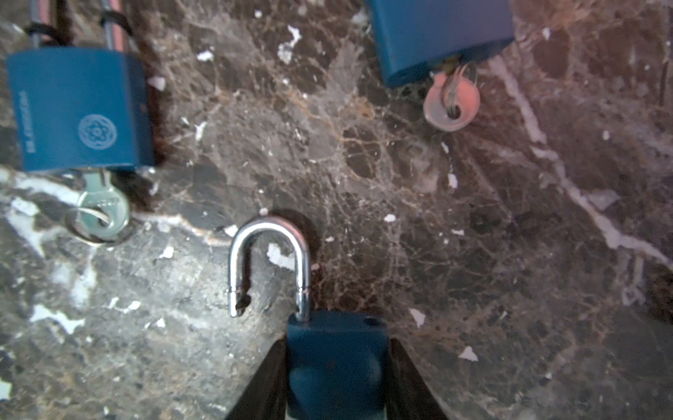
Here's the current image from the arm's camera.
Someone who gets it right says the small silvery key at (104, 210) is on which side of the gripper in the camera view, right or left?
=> Left
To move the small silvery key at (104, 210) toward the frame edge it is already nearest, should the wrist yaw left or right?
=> Right
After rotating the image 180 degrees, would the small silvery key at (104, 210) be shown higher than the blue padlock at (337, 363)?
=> No
